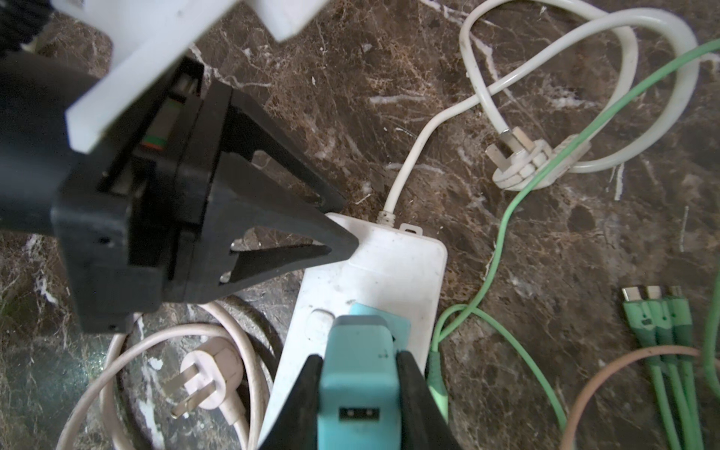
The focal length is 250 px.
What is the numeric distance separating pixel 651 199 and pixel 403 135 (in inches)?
6.25

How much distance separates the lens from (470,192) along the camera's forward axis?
0.173 metres

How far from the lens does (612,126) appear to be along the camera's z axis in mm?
167

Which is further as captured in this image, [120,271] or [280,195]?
[280,195]

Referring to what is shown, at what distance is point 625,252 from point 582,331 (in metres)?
0.053

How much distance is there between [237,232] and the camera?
92 mm

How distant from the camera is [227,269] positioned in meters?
0.105

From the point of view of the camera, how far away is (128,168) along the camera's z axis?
72mm

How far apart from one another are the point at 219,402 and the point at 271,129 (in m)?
0.156

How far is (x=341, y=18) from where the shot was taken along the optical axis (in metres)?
0.212

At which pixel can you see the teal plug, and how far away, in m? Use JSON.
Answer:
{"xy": [359, 389], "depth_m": 0.074}

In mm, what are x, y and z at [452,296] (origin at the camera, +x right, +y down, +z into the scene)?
(60, 45, 163)

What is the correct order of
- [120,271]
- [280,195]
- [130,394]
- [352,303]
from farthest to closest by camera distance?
[130,394], [352,303], [280,195], [120,271]

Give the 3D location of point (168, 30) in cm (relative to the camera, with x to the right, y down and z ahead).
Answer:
(-4.7, -4.4, 6.2)

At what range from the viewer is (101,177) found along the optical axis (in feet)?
0.206

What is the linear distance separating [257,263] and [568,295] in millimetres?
182

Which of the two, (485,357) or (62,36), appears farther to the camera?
(62,36)

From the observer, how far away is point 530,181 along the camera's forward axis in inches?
5.79
